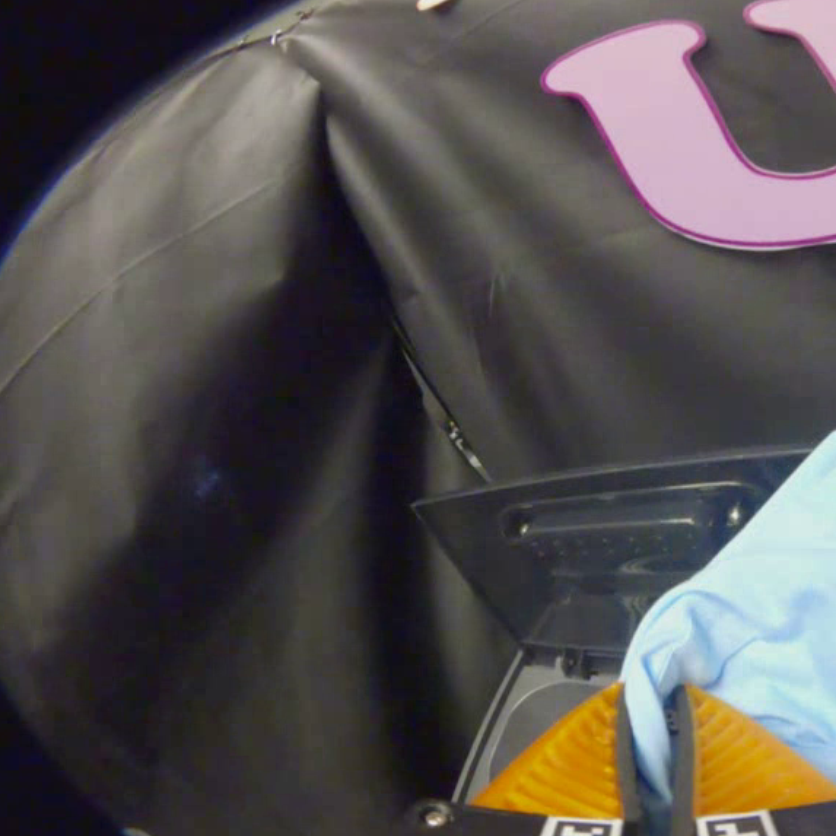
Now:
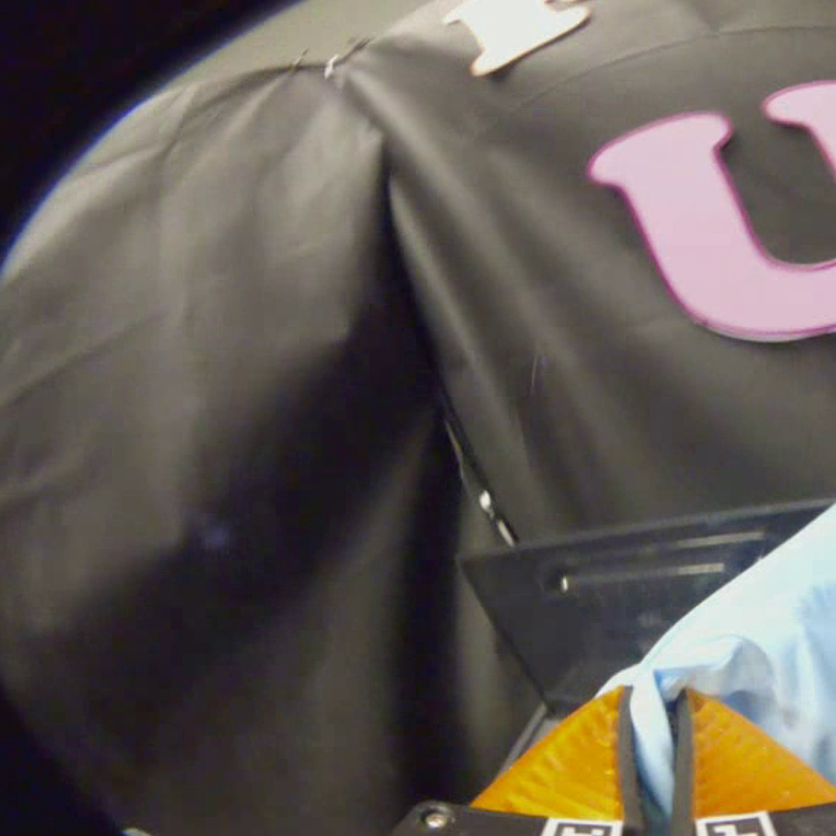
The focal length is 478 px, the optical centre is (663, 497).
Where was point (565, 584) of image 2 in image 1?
[525, 532]
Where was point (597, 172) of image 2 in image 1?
[552, 84]
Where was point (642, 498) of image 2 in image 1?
[617, 425]
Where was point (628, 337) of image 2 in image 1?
[593, 252]
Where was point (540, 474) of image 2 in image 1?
[504, 404]
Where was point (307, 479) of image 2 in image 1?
[257, 439]
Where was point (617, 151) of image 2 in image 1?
[574, 61]
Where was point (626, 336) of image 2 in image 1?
[591, 250]
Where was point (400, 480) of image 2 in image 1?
[356, 425]
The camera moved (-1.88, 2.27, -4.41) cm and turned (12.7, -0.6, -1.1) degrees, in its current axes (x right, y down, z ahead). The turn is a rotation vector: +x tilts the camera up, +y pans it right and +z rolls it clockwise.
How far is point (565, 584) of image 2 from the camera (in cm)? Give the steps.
In image 1: (525, 532)
Lens distortion: too large to triangulate
Depth ≈ 33.7 cm
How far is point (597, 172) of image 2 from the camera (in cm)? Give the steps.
In image 1: (552, 84)
Lens distortion: too large to triangulate
Depth ≈ 36.5 cm
